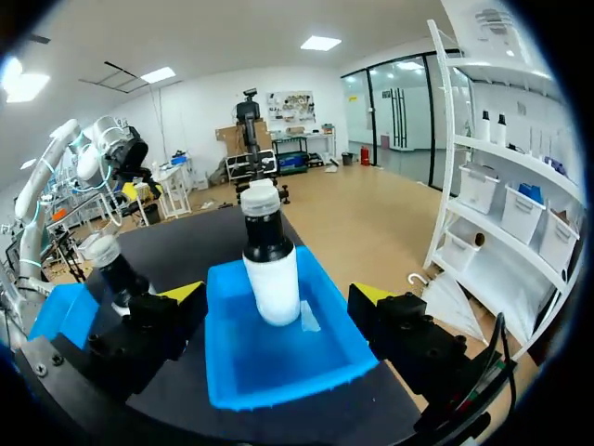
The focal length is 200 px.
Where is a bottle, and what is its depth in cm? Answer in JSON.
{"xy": [269, 253], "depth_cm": 20.9}
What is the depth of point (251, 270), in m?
0.220
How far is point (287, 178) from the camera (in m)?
3.713
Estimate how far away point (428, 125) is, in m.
2.341
